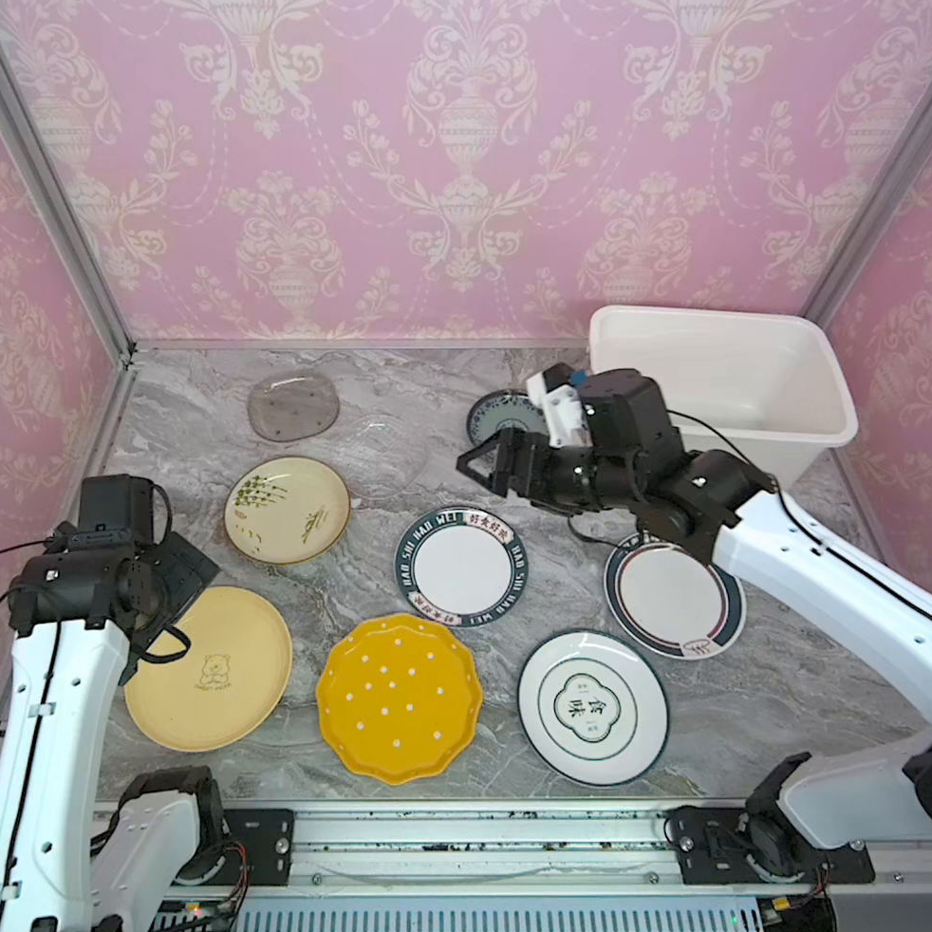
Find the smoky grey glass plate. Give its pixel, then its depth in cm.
(287, 406), 115.1 cm
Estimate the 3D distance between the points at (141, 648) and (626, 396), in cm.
49.8
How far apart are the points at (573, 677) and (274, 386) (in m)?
0.639
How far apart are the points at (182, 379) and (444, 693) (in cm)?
67.6
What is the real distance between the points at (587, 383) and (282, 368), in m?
0.701
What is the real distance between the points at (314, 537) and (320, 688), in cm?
21.6
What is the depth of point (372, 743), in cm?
81.2
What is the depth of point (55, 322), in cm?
106.4
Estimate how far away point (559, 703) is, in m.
0.846
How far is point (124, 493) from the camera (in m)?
0.589
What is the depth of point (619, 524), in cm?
101.4
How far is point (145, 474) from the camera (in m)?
1.072
